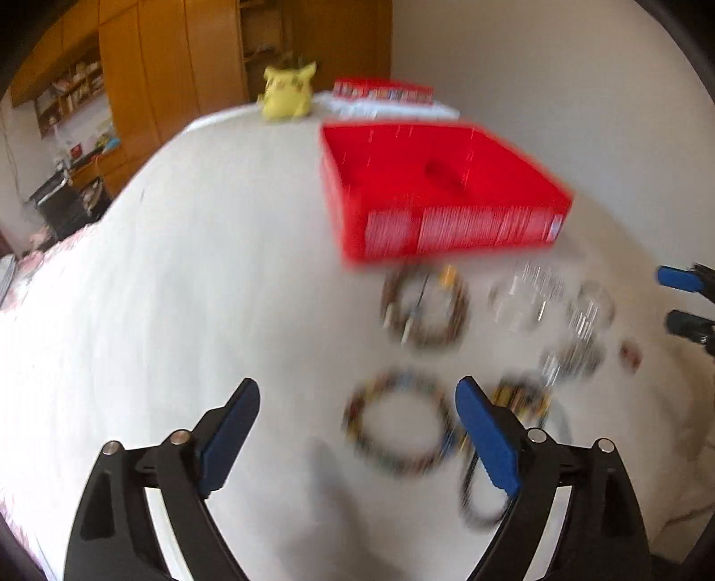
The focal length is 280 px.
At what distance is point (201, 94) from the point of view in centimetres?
129.6

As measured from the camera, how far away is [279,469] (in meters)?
0.129

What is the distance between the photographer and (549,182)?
0.771 feet

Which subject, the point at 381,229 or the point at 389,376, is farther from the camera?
the point at 381,229

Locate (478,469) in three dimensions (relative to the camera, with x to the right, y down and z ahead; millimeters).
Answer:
(70, 96, 127)

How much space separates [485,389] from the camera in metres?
0.159

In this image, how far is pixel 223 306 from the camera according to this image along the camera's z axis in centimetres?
20.1

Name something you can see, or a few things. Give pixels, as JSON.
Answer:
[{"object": "red box", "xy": [442, 192]}]

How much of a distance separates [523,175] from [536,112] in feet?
3.603

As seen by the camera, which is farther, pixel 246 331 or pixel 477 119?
pixel 477 119

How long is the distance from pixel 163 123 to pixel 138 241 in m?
2.038

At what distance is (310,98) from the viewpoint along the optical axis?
1.804 feet

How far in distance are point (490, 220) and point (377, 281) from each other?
0.369ft

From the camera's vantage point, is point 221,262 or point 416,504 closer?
point 416,504

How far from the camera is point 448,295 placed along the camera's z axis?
20.9cm

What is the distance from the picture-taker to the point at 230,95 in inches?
54.73

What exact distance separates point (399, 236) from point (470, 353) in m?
0.102

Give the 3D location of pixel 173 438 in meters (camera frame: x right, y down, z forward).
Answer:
(-0.057, 0.042, 0.063)
